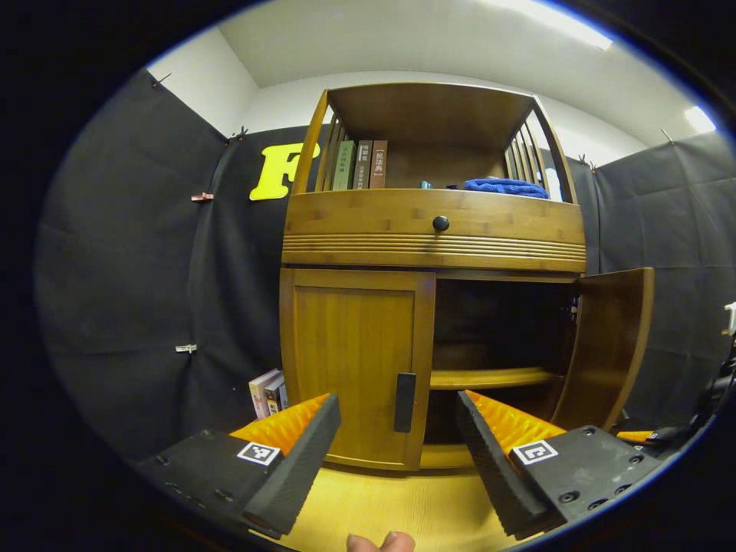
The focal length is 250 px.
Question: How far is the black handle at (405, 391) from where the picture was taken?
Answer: around 35.3 cm

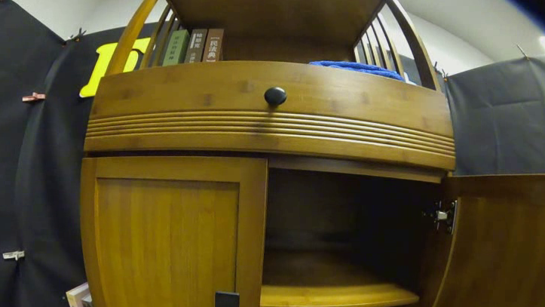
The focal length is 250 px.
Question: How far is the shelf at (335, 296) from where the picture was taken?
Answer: around 29.7 cm

